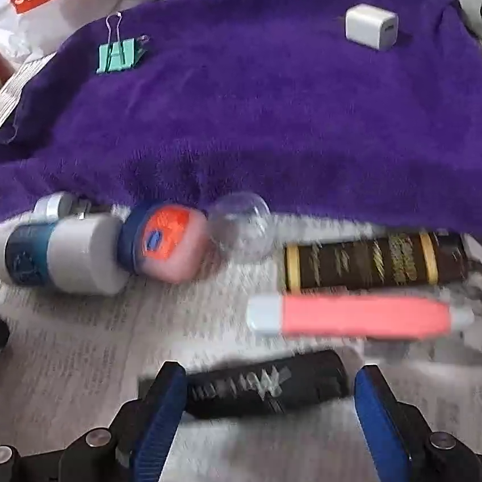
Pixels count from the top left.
Prompt: Suppose the white charger is to be moved into the red-capped jar's column of the photo. Is the needed shift toward the left? Format: JSON
Response: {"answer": "yes"}

Prompt: If a laser pointer's dot moved from the red-capped jar to the brown tube seen at 371,262 on a screen displaying this picture, would it travel left or right? Format: JSON
Response: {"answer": "right"}

Prompt: If a person described the black tube seen at 264,385 as being to the left of the pink tube seen at 354,317 here, did they make an error? Format: JSON
Response: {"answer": "no"}

Prompt: Moving straight at a fixed speed, which of the pink tube seen at 354,317 or the green binder clip would take the camera fewer seconds to touch? Format: JSON
Response: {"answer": "the pink tube"}

Prompt: If someone at the camera is told to take the rightmost of the two, which do they pick, the black tube seen at 264,385 or the green binder clip? Format: JSON
Response: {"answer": "the black tube"}

Prompt: Viewed from the camera, which direction does the pink tube seen at 354,317 move if it trades places with the white-and-blue bottle seen at 62,252: right or left? Format: JSON
Response: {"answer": "left"}

